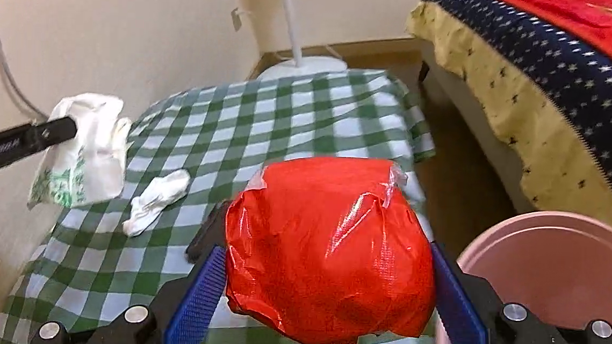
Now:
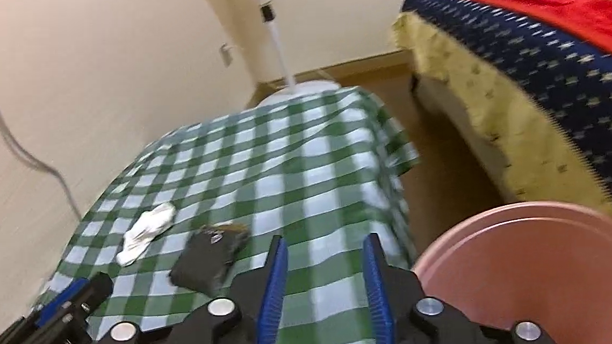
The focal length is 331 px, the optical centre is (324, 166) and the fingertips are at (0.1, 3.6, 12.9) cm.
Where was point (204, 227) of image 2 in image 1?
[226, 201]
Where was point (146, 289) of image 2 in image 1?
[159, 266]
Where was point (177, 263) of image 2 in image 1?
[195, 238]
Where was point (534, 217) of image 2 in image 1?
[558, 226]
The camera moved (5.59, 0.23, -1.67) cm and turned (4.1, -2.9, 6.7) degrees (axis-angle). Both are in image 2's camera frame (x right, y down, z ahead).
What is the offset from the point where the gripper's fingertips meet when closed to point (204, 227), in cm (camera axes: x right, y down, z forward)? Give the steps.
Same point in image 1: (226, 201)
Lens distortion: too large to triangulate
Estimated depth ≈ 34.9 cm
Right of the camera ≈ -13.4 cm
Down from the camera ≈ 6.9 cm
Offset = (right, down, depth) - fingertips = (-13.4, 6.9, 34.9) - (0.1, 3.6, 12.9) = (-13.5, 3.3, 22.0) cm
Between the fingers? no
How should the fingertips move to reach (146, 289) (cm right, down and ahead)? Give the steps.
Same point in image 1: (159, 266)
Lens distortion: too large to triangulate
Estimated depth ≈ 29.6 cm
Right of the camera ≈ -18.8 cm
Down from the camera ≈ 13.1 cm
Offset = (right, down, depth) - fingertips = (-18.8, 13.1, 29.6) - (0.1, 3.6, 12.9) = (-18.9, 9.5, 16.7) cm
Between the fingers? no
